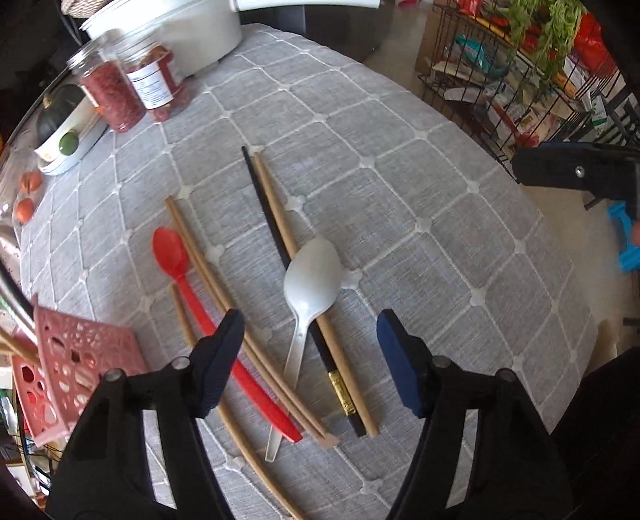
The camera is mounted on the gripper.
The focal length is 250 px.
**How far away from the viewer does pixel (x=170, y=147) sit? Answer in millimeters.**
216

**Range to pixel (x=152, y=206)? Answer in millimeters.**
194

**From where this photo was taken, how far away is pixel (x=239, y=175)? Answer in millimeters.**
199

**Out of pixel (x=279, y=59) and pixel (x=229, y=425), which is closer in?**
pixel (x=229, y=425)

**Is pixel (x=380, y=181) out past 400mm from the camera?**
no

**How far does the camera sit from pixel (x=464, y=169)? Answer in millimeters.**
190

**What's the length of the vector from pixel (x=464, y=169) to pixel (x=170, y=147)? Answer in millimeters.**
299

